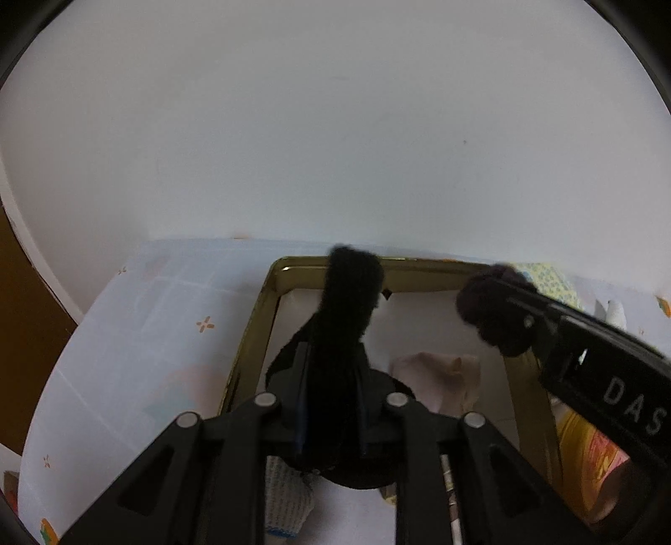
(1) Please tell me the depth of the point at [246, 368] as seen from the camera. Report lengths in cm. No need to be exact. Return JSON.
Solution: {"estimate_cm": 15}
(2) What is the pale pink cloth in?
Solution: The gold-rimmed tray
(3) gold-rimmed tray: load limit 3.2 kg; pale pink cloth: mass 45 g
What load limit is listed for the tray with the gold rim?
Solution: The tray's listed load limit is 3.2 kg.
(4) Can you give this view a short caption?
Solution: A black gripper reaches over a gold-rimmed tray holding fabric items on a pale, patterned surface.
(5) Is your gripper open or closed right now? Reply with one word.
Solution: Closed
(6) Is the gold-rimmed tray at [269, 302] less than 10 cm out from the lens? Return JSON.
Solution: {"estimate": false}
